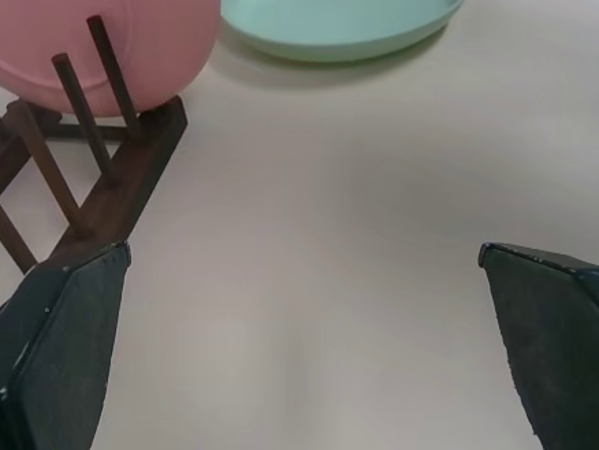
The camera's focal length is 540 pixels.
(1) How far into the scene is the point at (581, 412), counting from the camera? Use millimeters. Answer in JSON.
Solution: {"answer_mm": 77}
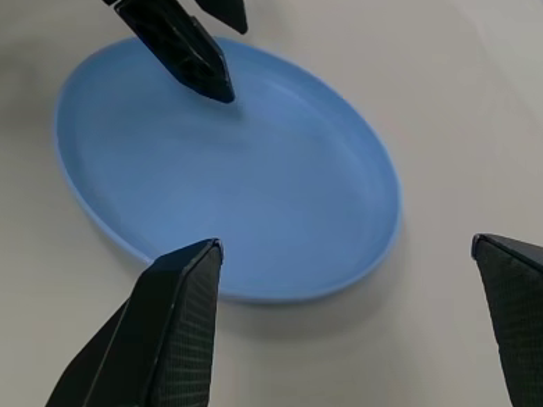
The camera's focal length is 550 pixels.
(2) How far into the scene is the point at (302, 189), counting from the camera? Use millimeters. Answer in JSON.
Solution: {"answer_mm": 301}
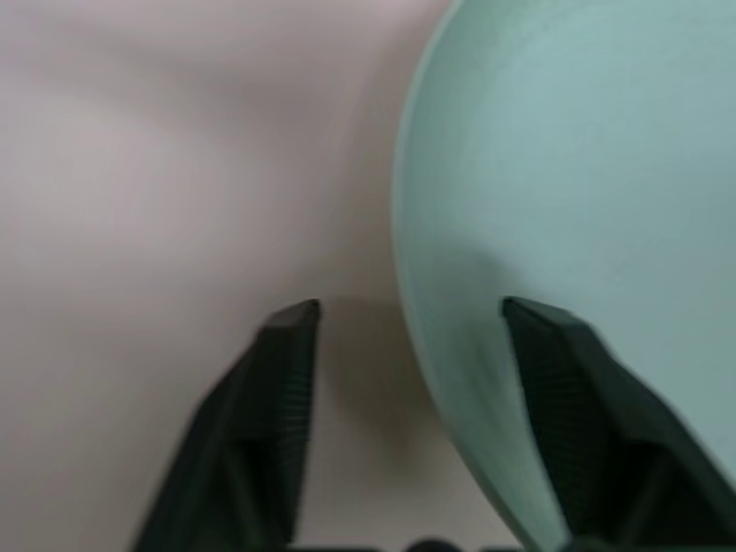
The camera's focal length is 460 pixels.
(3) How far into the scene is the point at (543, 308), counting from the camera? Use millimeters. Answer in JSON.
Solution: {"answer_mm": 90}
